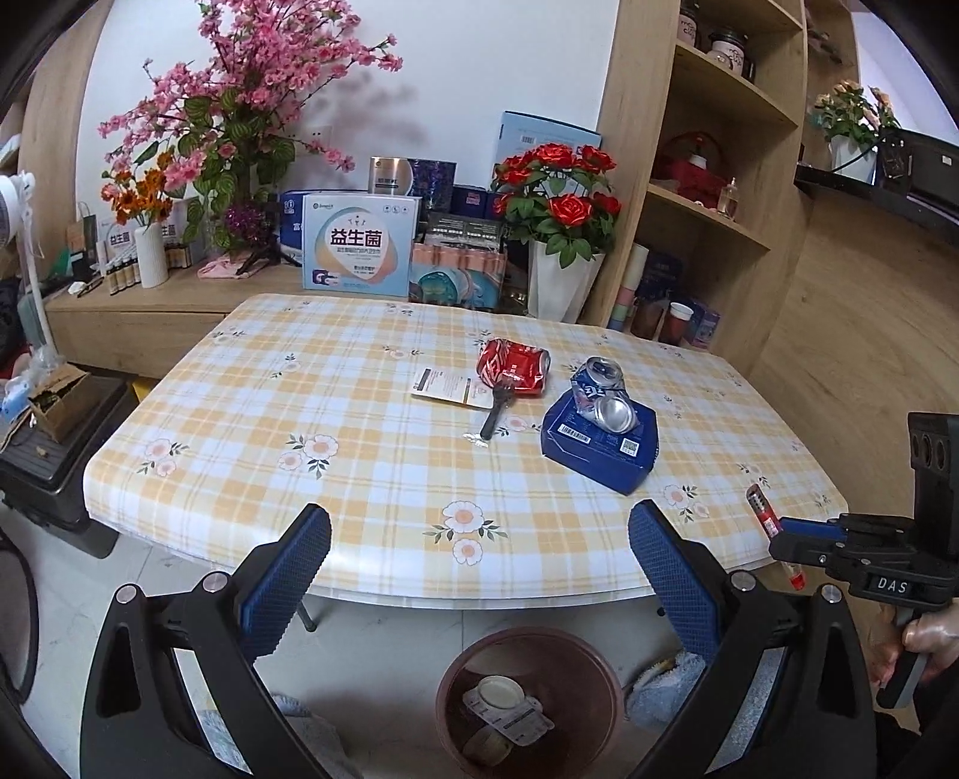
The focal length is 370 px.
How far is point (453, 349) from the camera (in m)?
0.613
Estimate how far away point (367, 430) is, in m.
0.418
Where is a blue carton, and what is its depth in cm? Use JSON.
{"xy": [614, 461], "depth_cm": 38.9}
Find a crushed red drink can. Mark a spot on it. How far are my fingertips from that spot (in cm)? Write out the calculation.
Where the fingertips would meet: at (476, 494), depth: about 13.1 cm
Crushed red drink can: at (524, 364), depth: about 52.6 cm
Forward = object depth - fingertip depth = 52.6 - 13.1 = 39.5 cm
Right of the fingertips: about 6.9 cm
Down from the fingertips: about -8.4 cm
Total distance = sqrt(forward^2 + right^2 + down^2) = sqrt(39.5^2 + 6.9^2 + (-8.4)^2) = 41.0 cm
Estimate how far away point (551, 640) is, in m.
0.461
